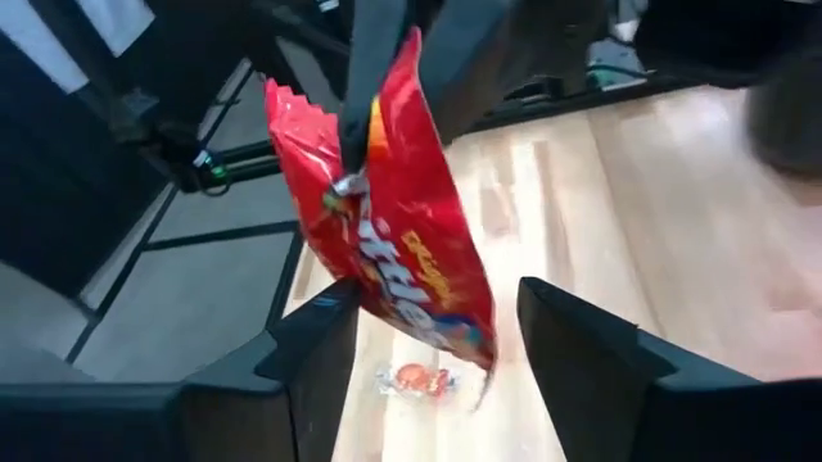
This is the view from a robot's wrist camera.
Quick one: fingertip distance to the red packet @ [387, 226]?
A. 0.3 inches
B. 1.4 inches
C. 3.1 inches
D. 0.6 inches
B
